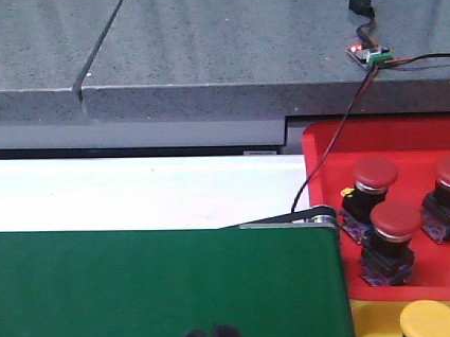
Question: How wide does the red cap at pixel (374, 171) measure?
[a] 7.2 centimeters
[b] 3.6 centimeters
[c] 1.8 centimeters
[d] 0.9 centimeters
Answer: [b] 3.6 centimeters

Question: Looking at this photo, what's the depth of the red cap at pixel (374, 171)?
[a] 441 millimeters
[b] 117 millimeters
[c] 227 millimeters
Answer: [a] 441 millimeters

